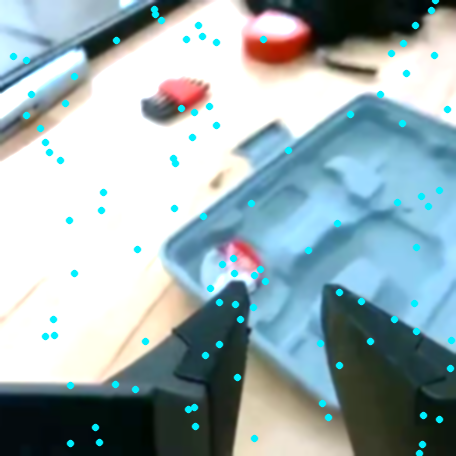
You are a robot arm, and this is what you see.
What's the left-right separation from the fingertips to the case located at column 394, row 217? 76 mm to the right
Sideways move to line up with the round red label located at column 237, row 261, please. 15 mm to the left
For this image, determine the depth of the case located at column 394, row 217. ~241 mm
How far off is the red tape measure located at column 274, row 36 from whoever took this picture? ~378 mm
